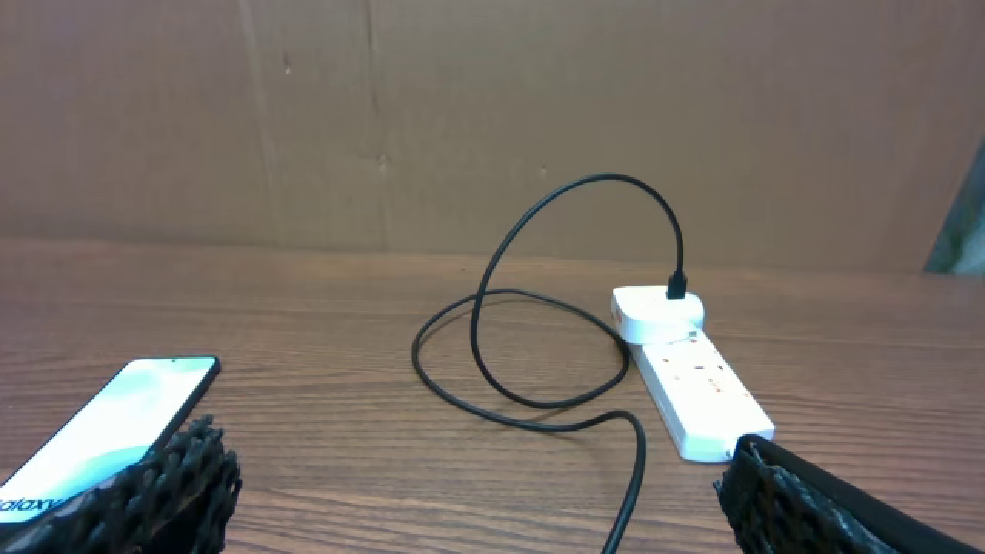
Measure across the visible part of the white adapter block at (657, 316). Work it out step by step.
Actual size ~ 4.6 cm
Endpoints: (657, 287), (657, 342)
Apparent size = 342 - 287 = 55 px
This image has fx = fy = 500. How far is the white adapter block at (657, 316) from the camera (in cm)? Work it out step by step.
Depth = focal length * actual size / apparent size = 500 * 4.6 / 55 = 41.8 cm
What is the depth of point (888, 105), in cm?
51.2
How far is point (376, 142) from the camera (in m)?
0.585
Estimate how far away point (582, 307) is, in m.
0.514
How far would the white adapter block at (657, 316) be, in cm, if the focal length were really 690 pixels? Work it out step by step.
Depth = focal length * actual size / apparent size = 690 * 4.6 / 55 = 57.7 cm
